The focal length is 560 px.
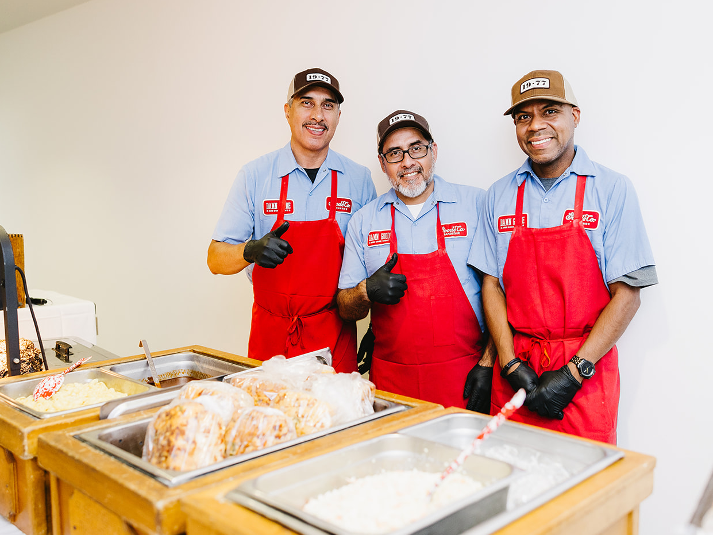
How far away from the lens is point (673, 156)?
84.3 inches

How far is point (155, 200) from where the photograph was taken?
444 cm

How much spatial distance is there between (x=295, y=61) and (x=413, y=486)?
306 cm

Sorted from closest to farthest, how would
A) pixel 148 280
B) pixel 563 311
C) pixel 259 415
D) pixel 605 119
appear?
pixel 259 415 < pixel 563 311 < pixel 605 119 < pixel 148 280

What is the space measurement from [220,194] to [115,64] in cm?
178

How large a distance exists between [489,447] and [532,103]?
4.53ft

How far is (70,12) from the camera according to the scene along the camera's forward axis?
524cm

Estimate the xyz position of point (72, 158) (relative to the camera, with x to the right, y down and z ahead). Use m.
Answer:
(-2.68, -1.03, 5.35)

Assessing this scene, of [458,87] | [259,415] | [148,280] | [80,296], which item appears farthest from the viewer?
[80,296]

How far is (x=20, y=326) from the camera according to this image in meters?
2.78

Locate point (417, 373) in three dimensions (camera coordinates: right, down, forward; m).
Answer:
(0.25, 0.43, 2.23)

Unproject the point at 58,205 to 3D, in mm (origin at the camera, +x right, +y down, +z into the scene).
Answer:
(-2926, -610, 5566)

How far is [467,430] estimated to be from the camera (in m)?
1.17

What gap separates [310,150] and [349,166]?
21cm

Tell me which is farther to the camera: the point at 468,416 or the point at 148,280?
the point at 148,280

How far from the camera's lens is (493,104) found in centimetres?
263

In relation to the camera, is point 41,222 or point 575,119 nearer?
point 575,119

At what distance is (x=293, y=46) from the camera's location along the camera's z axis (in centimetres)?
346

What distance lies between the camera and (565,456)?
1.04m

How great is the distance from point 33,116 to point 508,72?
5217 mm

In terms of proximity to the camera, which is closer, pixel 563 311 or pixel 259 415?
pixel 259 415

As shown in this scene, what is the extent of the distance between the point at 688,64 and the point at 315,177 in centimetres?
155

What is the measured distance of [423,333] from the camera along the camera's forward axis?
2.22 metres
